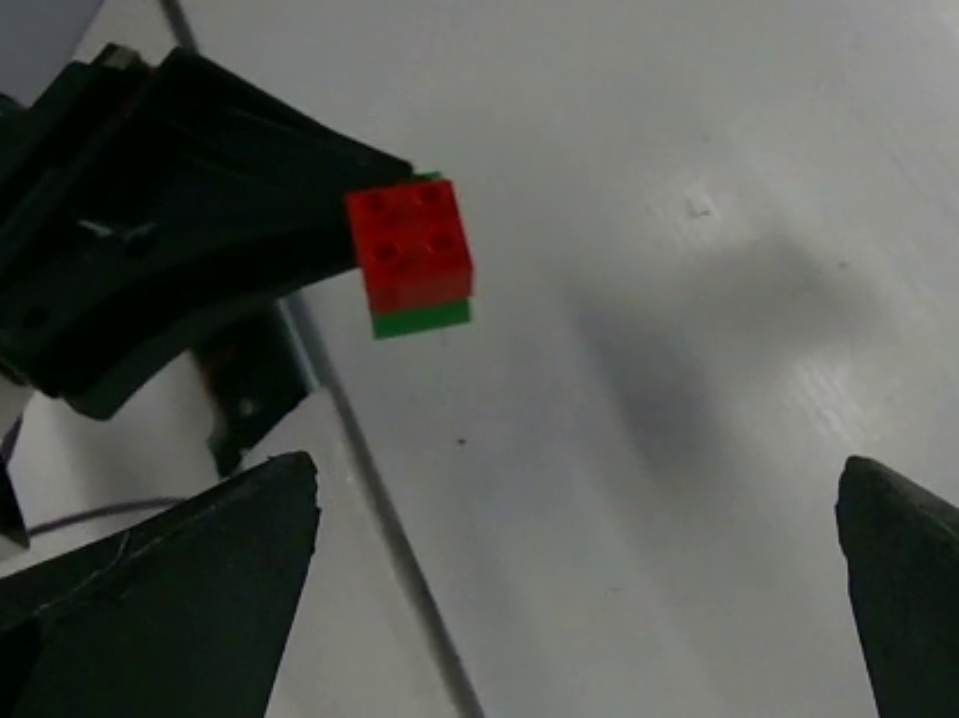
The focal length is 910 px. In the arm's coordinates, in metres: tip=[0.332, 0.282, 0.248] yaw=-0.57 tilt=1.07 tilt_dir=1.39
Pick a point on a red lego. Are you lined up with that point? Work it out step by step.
Red lego: pixel (415, 262)
Spot straight below the gripper: (954, 448)
Error right in the image ~ -0.104 m
Error up in the image ~ 0.055 m
Image right, in the arm's axes = (cos(yaw), sin(yaw)) = (cos(-0.57), sin(-0.57)) = (0.842, -0.540)
Image up, in the arm's axes = (-sin(yaw), cos(yaw)) = (0.540, 0.842)
Move = error right * image right + error up * image up = -0.104 * (0.842, -0.540) + 0.055 * (0.540, 0.842) = (-0.058, 0.102) m
New position = tip + move = (0.332, 0.282) + (-0.058, 0.102) = (0.274, 0.384) m
Distance to move = sqrt((-0.058)**2 + 0.102**2) = 0.117 m
Lined up (within 0.02 m)? 0.117 >= 0.02, so no
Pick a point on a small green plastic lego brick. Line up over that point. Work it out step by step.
Small green plastic lego brick: pixel (411, 320)
Spot straight below the gripper: (954, 448)
Error right in the image ~ -0.119 m
Error up in the image ~ 0.040 m
Image right, in the arm's axes = (cos(yaw), sin(yaw)) = (cos(-0.57), sin(-0.57)) = (0.842, -0.540)
Image up, in the arm's axes = (-sin(yaw), cos(yaw)) = (0.540, 0.842)
Move = error right * image right + error up * image up = -0.119 * (0.842, -0.540) + 0.040 * (0.540, 0.842) = (-0.079, 0.098) m
New position = tip + move = (0.332, 0.282) + (-0.079, 0.098) = (0.253, 0.380) m
Distance to move = sqrt((-0.079)**2 + 0.098**2) = 0.126 m
Lined up to begin with (within 0.02 m)? 0.126 >= 0.02, so no
